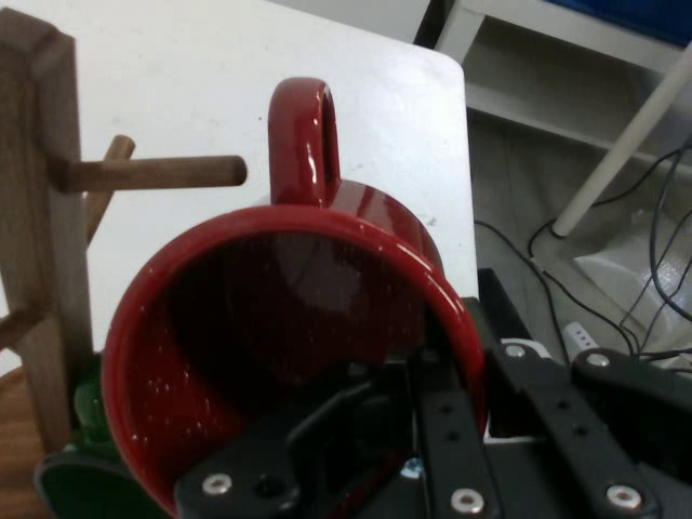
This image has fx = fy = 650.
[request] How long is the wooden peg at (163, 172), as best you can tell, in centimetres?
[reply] I'd say 5.5cm.
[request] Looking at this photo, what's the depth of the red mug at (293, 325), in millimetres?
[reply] I'd say 225mm.
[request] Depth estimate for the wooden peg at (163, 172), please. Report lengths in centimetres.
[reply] Maybe 19.4cm.
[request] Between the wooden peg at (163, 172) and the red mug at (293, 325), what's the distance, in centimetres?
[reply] roughly 6.8cm
